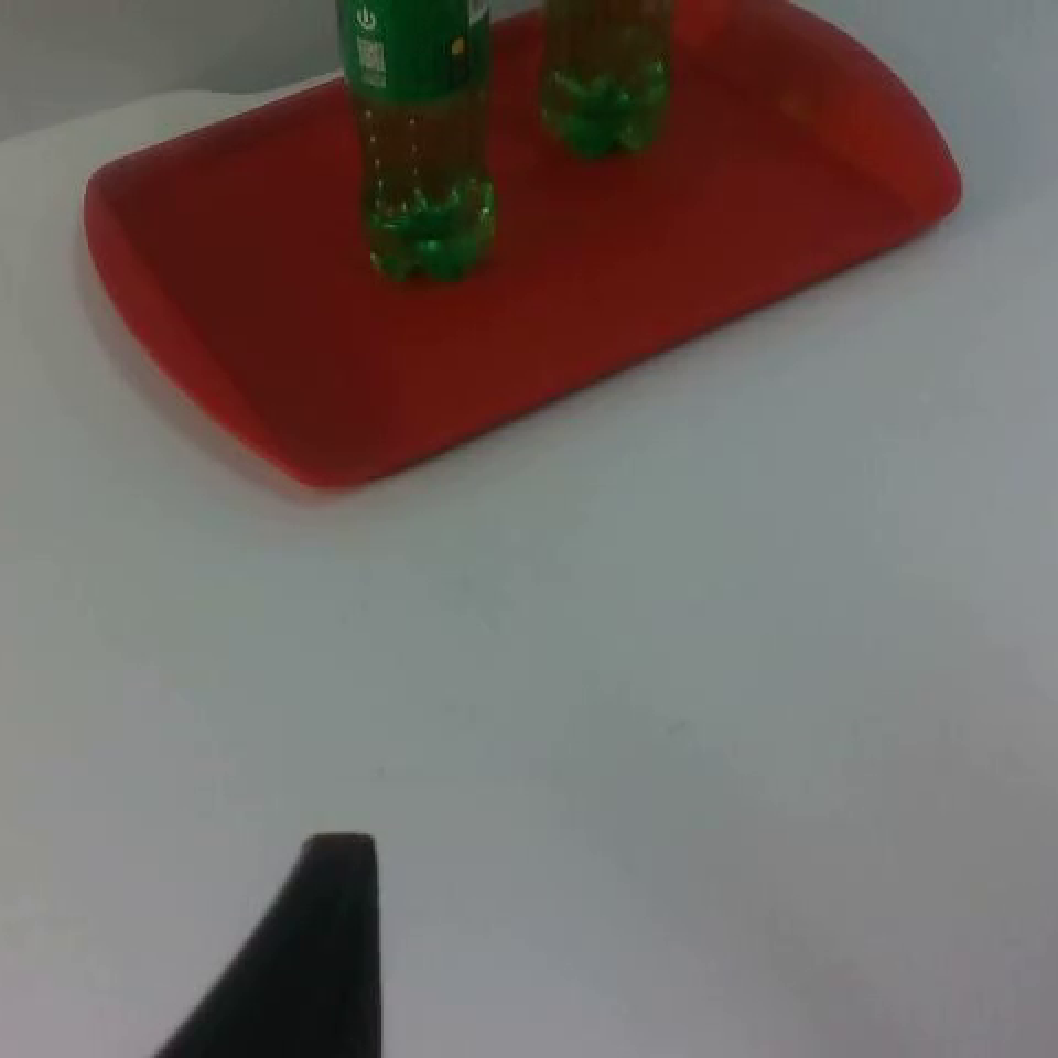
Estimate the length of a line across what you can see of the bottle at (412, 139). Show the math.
Actual span: about 5.2 cm
Endpoints: (360, 141), (483, 137)
Span in the image = sqrt((483 - 360)^2 + (141 - 137)^2) = 123 px
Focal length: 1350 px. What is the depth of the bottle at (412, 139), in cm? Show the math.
Depth = focal length * actual span / span in the image = 1350 * 5.2 / 123 = 57.1 cm
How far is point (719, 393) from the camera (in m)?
0.567
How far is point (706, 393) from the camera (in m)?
0.568
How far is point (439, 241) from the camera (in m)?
0.599
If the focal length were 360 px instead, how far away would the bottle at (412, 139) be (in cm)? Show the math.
Depth = focal length * actual span / span in the image = 360 * 5.2 / 123 = 15.2 cm
